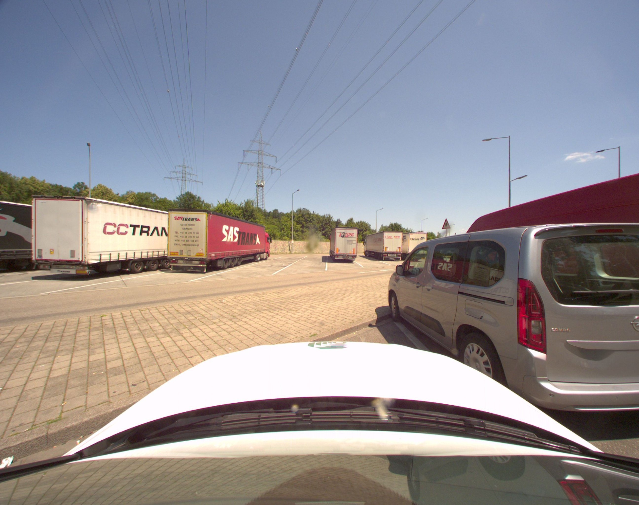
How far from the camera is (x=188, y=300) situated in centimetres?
723

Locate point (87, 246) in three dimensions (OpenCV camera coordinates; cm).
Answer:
(-1145, -23, 1158)

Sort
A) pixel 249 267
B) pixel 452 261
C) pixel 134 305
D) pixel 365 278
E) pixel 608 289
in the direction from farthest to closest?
1. pixel 249 267
2. pixel 365 278
3. pixel 134 305
4. pixel 452 261
5. pixel 608 289

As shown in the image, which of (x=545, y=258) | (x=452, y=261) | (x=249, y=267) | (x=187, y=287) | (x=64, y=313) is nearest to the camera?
(x=545, y=258)

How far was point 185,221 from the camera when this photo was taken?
15.1 m

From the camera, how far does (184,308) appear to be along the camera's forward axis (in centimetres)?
576

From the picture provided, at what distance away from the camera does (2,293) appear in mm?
8843

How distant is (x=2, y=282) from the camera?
10.9m

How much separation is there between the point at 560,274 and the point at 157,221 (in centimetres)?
1952

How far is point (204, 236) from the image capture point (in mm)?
14832

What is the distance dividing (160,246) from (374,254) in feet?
95.0

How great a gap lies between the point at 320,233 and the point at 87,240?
48987 mm

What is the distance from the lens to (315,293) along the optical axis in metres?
7.88

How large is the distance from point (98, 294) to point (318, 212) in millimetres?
52275

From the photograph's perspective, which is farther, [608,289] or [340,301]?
[340,301]

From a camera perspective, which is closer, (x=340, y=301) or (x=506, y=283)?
(x=506, y=283)

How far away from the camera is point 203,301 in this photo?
639 centimetres

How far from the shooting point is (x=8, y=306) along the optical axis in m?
6.71

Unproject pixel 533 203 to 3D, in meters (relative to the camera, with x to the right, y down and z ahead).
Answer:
(4.20, -0.96, 4.81)

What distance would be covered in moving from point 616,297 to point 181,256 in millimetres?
17453

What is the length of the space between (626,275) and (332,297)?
5588mm

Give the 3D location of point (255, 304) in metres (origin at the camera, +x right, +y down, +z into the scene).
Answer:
(-1.75, 1.36, 6.15)

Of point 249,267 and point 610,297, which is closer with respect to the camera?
point 610,297
